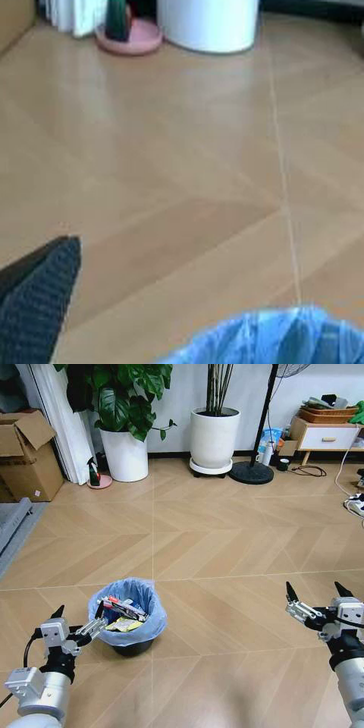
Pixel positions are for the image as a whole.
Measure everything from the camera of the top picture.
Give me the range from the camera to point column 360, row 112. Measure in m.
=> Looks like 1.438 metres.
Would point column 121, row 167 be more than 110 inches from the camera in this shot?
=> no
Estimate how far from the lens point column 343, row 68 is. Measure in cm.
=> The camera is 170.8 centimetres from point column 343, row 68.
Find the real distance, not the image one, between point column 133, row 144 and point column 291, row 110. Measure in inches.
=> Estimated: 18.8 inches.
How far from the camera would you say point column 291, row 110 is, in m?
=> Roughly 1.402 metres.
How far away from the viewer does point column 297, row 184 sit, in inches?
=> I'd say 43.8 inches.
